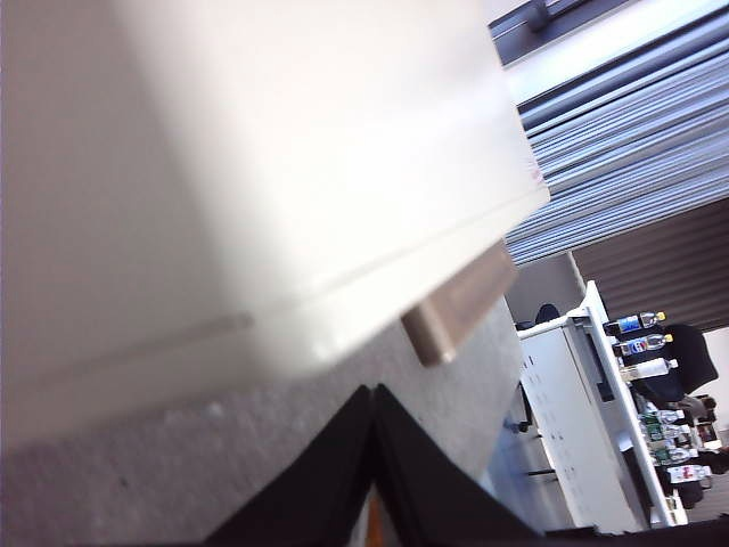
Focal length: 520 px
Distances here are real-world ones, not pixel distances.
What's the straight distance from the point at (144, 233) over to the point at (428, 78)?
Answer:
Looks like 127 mm.
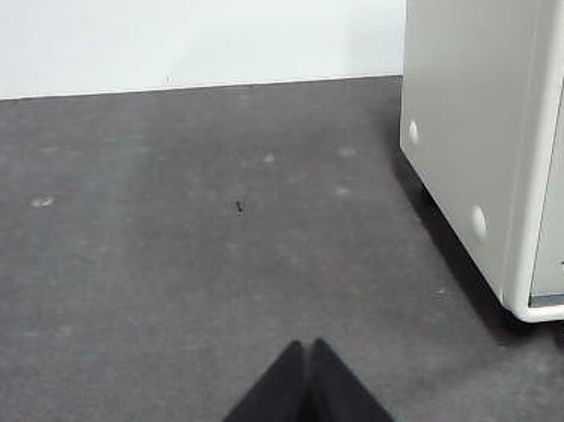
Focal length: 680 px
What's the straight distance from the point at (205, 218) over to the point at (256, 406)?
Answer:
Looks like 383 mm.
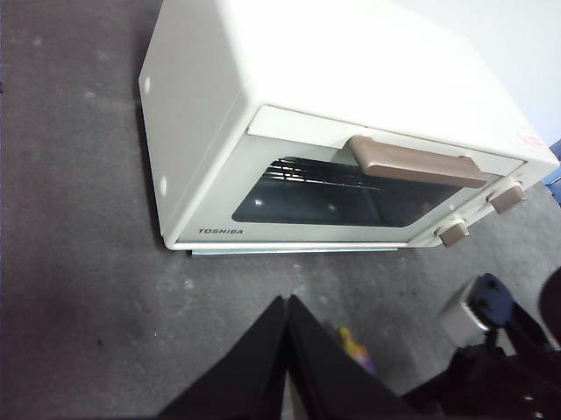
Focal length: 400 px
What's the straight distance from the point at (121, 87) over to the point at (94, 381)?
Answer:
Looks like 319 mm.
